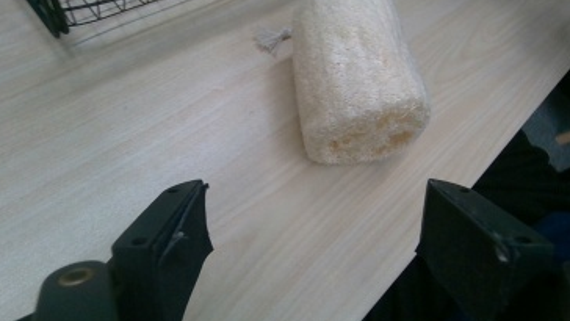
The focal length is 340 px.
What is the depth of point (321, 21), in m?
0.165
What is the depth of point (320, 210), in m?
0.191
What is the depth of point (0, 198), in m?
0.143
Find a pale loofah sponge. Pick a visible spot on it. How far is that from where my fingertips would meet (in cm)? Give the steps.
Where the fingertips would meet: at (311, 202), depth ~ 11.4 cm
Pale loofah sponge: at (364, 102), depth ~ 14.5 cm
Ahead = object depth - fingertip depth = 14.5 - 11.4 = 3.1 cm
Right of the fingertips ~ 2.5 cm
Down from the fingertips ~ -4.1 cm
Total distance = sqrt(ahead**2 + right**2 + down**2) = sqrt(3.1**2 + 2.5**2 + (-4.1)**2) = 5.7 cm
